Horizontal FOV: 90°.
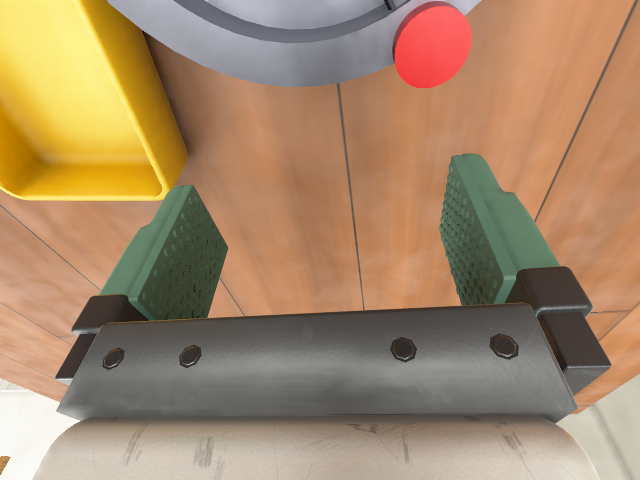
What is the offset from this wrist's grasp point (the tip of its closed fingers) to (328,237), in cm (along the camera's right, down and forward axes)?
(0.5, 1.1, 10.3)

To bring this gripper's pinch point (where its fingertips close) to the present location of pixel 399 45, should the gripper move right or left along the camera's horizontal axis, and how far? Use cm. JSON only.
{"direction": "right", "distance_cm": 1.8}

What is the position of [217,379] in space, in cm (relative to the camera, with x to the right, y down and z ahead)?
(-2.0, 2.7, 6.2)

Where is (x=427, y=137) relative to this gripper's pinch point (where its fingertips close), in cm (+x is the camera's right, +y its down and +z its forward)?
(5.7, -4.2, 4.2)

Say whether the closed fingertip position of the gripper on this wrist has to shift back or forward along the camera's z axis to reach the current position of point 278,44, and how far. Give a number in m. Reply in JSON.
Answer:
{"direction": "back", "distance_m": 0.047}

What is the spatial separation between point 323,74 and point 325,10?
0.017 metres

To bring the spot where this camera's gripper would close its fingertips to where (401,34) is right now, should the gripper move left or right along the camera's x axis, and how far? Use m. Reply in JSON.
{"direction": "right", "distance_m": 0.018}

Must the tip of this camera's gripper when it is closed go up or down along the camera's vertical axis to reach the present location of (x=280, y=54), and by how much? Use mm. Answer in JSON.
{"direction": "up", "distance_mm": 36}

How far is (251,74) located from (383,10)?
38 millimetres

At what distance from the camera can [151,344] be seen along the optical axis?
0.070 metres

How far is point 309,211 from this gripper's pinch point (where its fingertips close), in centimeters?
8.6

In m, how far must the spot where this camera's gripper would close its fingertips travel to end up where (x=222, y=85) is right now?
0.083

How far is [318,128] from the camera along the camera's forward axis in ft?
0.562

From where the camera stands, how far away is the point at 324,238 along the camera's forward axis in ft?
0.771

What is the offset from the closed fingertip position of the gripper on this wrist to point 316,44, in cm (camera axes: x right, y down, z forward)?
(-0.2, -3.8, -4.8)

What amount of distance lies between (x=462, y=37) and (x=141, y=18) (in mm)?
79

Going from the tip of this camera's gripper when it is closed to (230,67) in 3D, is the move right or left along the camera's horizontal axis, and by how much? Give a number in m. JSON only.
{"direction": "left", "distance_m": 0.026}

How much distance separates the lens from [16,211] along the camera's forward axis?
22.5 centimetres

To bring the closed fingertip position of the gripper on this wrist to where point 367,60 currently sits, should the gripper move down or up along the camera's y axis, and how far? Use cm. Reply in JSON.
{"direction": "up", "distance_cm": 3.5}

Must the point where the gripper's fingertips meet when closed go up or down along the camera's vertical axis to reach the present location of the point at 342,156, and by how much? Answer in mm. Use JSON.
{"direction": "up", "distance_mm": 35}
